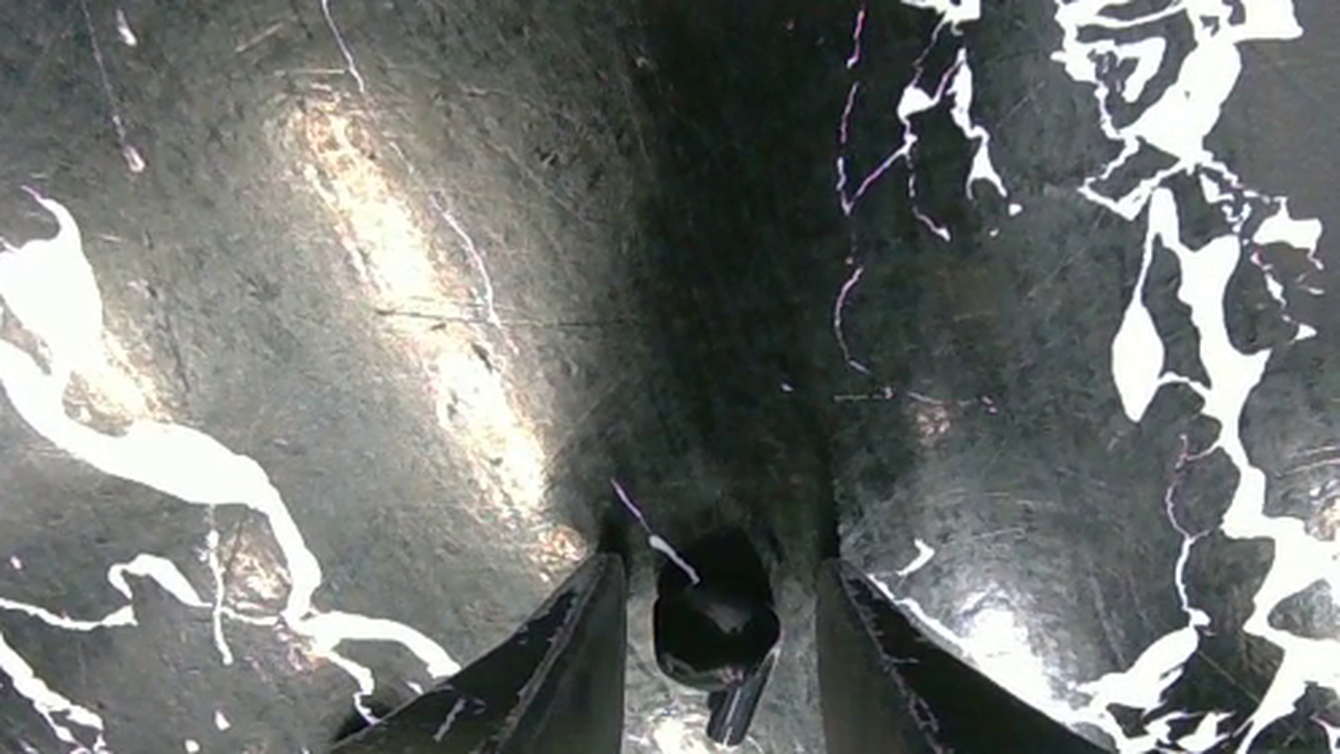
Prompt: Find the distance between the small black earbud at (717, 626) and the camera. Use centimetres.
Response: ~15.2 cm

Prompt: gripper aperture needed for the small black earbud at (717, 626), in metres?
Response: ~0.019 m

